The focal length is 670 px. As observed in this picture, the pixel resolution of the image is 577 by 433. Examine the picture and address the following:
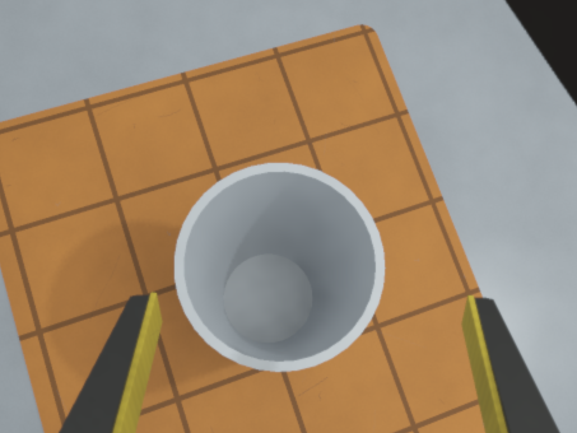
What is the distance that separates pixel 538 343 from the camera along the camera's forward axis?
31.8 centimetres

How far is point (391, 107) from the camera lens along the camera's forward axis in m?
0.34

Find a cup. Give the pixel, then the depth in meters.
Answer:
[279,266], 0.312 meters

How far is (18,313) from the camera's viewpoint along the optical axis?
0.30m

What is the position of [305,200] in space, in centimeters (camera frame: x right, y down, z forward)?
(0.6, -0.6, 24.0)

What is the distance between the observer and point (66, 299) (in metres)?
0.31

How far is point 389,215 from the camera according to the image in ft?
1.07

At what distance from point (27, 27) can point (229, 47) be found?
100 millimetres

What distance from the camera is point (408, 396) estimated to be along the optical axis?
1.006 ft

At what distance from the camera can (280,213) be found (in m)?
0.26

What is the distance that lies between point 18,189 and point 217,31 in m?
0.12

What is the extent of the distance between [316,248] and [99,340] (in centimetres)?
10.8

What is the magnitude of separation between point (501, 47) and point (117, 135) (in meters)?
0.20

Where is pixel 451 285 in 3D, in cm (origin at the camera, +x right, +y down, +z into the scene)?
(7.9, 3.4, 32.0)

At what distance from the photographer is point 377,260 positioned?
0.21 meters

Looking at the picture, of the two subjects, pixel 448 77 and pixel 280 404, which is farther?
pixel 448 77
